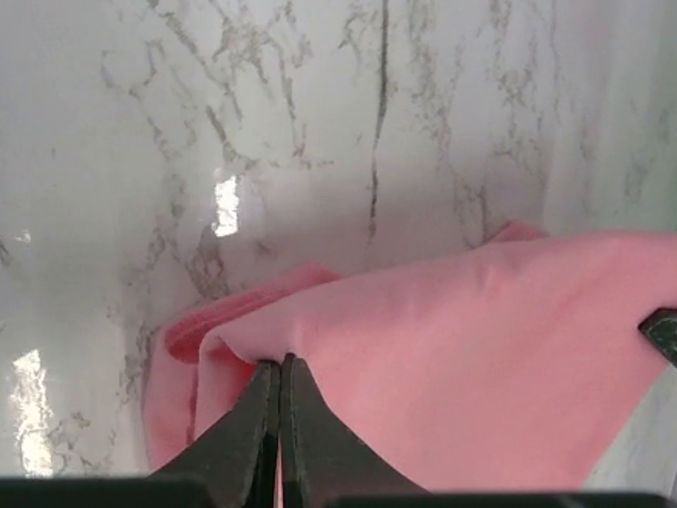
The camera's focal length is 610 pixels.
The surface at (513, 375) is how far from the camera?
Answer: 24 cm.
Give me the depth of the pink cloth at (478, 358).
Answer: 22 cm.
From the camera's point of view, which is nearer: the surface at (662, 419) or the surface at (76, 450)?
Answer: The surface at (76, 450).
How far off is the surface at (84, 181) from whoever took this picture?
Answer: 15 cm.
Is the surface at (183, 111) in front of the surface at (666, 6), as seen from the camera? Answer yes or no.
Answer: Yes.
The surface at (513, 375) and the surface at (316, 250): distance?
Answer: 9 cm.
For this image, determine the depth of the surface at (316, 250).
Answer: 22 cm.
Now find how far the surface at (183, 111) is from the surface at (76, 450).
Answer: 10 cm.
